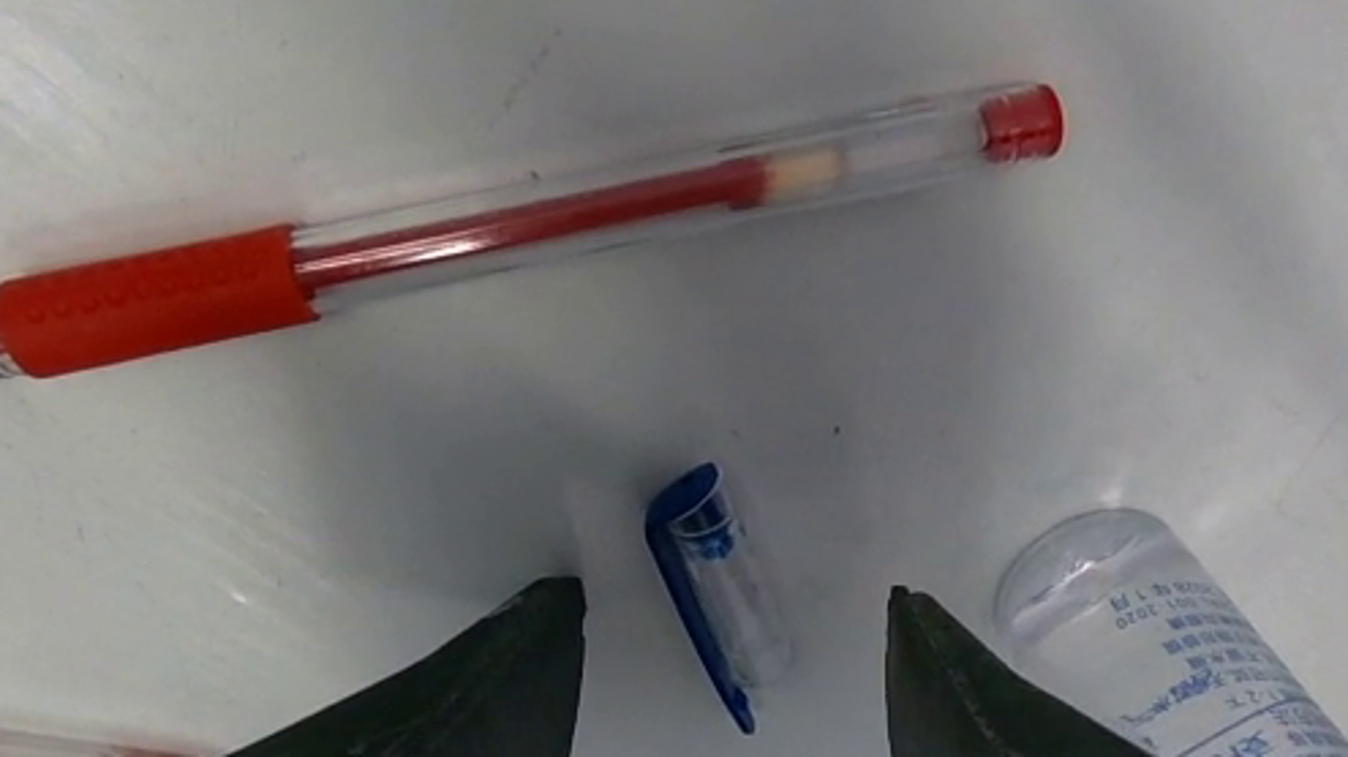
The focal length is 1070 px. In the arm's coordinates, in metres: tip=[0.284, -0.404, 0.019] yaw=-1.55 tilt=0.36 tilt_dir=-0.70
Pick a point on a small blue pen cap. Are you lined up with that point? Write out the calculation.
Small blue pen cap: pixel (709, 565)
Going straight down, the gripper lands at: (719, 588)
Offset right in the image: about -0.001 m
Offset up in the image: about 0.005 m
Image right, in the arm's axes = (cos(yaw), sin(yaw)) = (cos(-1.55), sin(-1.55)) = (0.021, -1.000)
Image up, in the arm's axes = (-sin(yaw), cos(yaw)) = (1.000, 0.021)
Move = offset right * image right + offset up * image up = -0.001 * (0.021, -1.000) + 0.005 * (1.000, 0.021) = (0.005, 0.001) m
Target = tip + move = (0.284, -0.404) + (0.005, 0.001) = (0.289, -0.403) m
Length of the move = sqrt(0.005^2 + 0.001^2) = 0.005 m
Lined up (within 0.02 m)? 0.005 < 0.02, so yes
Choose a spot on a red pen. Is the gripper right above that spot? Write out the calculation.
Red pen: pixel (93, 314)
Going straight down, the gripper lands at: (719, 588)
Offset right in the image: about -0.064 m
Offset up in the image: about 0.052 m
Image right, in the arm's axes = (cos(yaw), sin(yaw)) = (cos(-1.55), sin(-1.55)) = (0.021, -1.000)
Image up, in the arm's axes = (-sin(yaw), cos(yaw)) = (1.000, 0.021)
Move = offset right * image right + offset up * image up = -0.064 * (0.021, -1.000) + 0.052 * (1.000, 0.021) = (0.051, 0.065) m
Target = tip + move = (0.284, -0.404) + (0.051, 0.065) = (0.335, -0.339) m
Length of the move = sqrt(0.051^2 + 0.065^2) = 0.083 m
Lined up (within 0.02 m)? 0.083 >= 0.02, so no
